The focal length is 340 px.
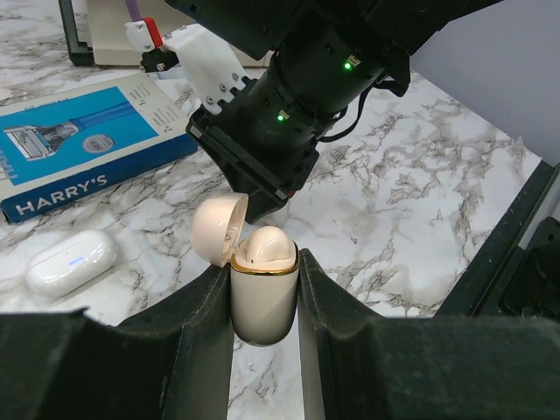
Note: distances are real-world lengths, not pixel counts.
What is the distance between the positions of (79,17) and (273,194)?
44.0 centimetres

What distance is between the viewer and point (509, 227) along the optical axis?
1.472ft

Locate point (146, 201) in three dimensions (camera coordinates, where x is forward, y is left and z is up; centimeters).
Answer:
(33.8, 13.4, 1.2)

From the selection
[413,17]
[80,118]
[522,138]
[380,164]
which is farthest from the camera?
[522,138]

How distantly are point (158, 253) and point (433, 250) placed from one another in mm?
297

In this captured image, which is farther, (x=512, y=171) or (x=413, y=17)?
(x=512, y=171)

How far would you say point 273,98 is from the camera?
223mm

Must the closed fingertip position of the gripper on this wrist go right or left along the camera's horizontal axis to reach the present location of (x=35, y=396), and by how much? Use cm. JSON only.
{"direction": "left", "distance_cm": 1.7}

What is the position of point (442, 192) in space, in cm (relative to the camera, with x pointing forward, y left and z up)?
(45.5, -21.3, 2.8)

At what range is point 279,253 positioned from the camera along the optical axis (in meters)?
0.112

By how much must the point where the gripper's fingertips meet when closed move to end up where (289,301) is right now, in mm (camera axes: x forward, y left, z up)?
(-39, -9, -9)

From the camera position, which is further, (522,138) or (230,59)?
(522,138)

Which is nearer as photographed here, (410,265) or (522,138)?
(410,265)

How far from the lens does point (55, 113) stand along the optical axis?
1.108 feet

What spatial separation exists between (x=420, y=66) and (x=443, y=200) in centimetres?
37.4

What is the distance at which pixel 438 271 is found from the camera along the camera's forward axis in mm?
375

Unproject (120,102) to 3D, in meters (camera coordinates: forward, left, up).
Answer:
(0.367, 0.175, 0.120)

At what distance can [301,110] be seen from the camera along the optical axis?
0.720ft

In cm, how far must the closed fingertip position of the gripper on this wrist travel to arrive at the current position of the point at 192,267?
17.9

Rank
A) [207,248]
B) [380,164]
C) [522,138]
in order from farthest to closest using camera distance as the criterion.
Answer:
[522,138]
[380,164]
[207,248]

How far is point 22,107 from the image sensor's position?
0.330 meters

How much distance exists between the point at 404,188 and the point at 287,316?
0.373 m

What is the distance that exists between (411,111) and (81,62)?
1.582 ft

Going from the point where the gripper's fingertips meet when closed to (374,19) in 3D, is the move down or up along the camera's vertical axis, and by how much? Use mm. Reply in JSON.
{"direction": "up", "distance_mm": 110}

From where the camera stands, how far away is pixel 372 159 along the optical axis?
0.461m

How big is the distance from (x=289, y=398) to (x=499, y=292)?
0.872 feet

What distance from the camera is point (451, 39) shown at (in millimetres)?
626
